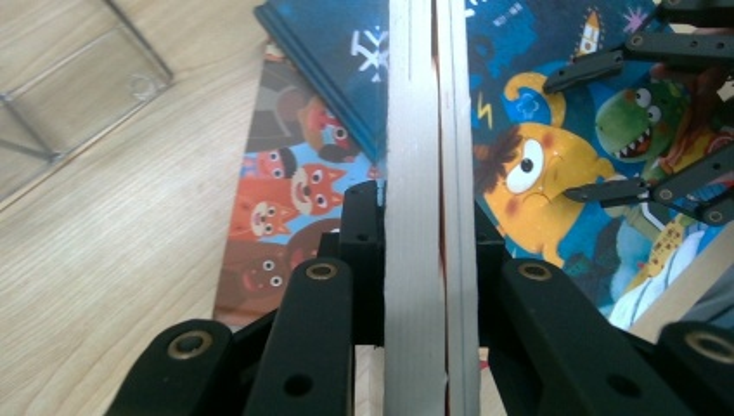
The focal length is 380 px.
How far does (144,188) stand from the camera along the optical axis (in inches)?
8.72

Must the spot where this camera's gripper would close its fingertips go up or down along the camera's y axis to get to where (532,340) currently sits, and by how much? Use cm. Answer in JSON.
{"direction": "down", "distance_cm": 2.0}

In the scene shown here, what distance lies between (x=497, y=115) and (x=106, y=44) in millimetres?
237

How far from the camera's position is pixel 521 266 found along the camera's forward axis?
0.08m

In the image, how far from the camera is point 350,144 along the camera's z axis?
0.22 meters

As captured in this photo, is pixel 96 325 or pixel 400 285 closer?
pixel 400 285

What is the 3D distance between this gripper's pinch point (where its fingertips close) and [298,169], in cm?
11.7

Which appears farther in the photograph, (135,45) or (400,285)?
(135,45)

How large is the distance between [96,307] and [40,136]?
0.10 meters

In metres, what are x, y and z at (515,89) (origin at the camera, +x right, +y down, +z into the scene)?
(0.091, -0.073, 0.229)

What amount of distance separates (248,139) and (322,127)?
4.3 centimetres

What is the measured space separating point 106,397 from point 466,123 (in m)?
0.25

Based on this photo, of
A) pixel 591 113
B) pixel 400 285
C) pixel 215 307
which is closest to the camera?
pixel 400 285

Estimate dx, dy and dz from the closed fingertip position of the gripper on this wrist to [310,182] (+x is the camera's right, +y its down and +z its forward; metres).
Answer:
(-0.042, -0.016, 0.105)

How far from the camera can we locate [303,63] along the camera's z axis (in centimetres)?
21.0

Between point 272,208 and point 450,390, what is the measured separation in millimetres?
161

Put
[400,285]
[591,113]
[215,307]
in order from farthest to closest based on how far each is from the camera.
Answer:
1. [591,113]
2. [215,307]
3. [400,285]

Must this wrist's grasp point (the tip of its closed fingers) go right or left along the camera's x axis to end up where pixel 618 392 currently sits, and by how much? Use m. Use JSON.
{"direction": "right", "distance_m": 0.024}

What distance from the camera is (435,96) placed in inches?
3.16

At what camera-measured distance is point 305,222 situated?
0.21 metres

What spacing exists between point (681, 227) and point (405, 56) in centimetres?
26.1

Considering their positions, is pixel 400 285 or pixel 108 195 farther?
pixel 108 195

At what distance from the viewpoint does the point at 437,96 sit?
0.263ft

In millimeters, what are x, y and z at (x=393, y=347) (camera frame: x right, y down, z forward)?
(5, 26, 71)

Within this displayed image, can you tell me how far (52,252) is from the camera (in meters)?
0.21

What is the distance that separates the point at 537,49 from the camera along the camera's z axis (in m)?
0.23

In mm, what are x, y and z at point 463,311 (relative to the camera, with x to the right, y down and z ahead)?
(19, 20, 74)
